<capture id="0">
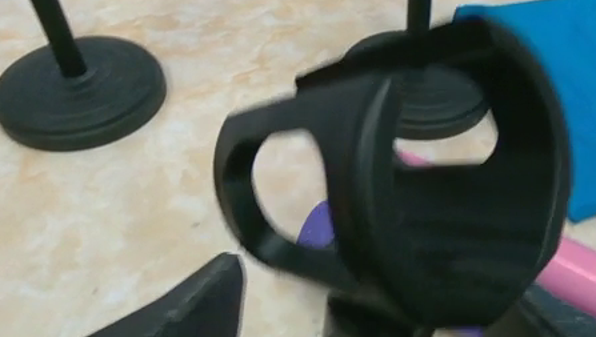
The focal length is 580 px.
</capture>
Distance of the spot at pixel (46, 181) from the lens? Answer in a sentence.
The spot at pixel (46, 181) sits about 36.9 cm away.
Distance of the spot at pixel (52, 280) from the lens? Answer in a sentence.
I'd estimate 31.7 cm.
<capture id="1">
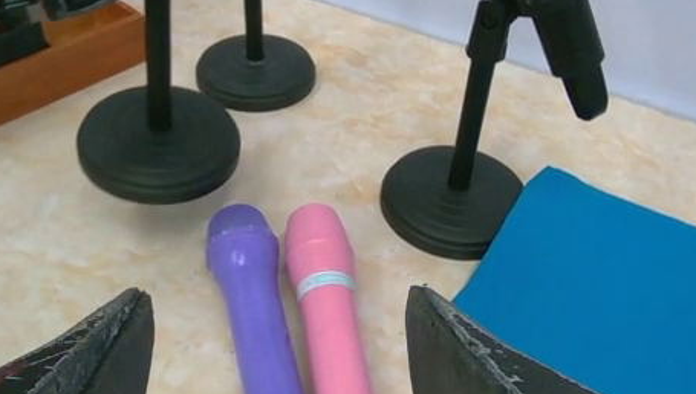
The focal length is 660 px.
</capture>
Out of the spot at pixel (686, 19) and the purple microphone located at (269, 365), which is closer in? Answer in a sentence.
The purple microphone located at (269, 365) is closer.
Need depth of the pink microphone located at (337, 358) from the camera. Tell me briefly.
37.5 cm or so.
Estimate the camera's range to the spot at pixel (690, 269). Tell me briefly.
Somewhere near 46.3 cm.
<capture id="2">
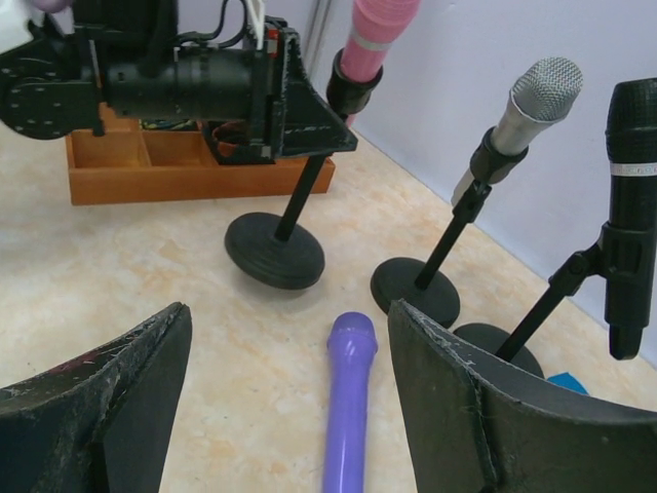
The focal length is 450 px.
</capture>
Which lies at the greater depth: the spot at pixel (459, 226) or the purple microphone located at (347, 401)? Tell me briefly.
the spot at pixel (459, 226)
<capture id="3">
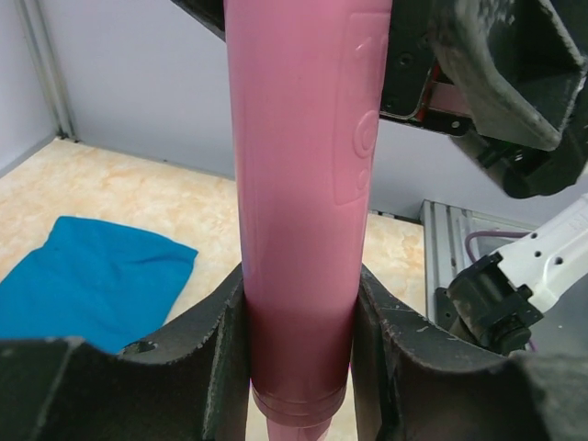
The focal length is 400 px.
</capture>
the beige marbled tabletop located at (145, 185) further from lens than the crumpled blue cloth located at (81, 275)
Yes.
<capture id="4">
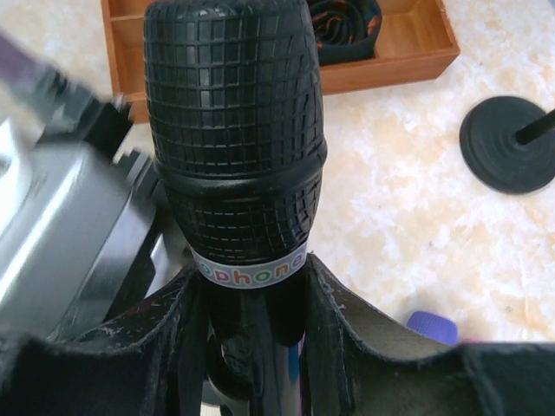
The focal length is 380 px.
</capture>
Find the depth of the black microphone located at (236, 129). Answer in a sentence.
It's 7.7 cm away.
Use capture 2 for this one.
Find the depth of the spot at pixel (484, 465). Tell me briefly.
Depth: 7.8 cm.
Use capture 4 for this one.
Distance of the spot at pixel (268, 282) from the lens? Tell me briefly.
Somewhere near 10.3 cm.
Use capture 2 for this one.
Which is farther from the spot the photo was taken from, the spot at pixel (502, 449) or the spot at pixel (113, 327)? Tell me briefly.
The spot at pixel (113, 327), I'd say.
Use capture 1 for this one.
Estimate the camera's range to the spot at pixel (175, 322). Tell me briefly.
About 42.1 cm from the camera.
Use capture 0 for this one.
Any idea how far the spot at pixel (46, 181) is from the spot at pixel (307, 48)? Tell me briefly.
Roughly 21.4 cm in a straight line.
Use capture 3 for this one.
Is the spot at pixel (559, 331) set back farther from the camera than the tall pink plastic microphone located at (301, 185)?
Yes.
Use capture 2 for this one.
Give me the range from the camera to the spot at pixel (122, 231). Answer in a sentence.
It's 49.5 cm away.
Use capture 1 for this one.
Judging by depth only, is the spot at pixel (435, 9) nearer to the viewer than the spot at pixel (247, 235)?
No.
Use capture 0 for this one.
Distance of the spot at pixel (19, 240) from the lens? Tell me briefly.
Roughly 33.8 cm from the viewpoint.
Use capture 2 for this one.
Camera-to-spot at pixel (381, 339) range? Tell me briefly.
49.0 cm from the camera.
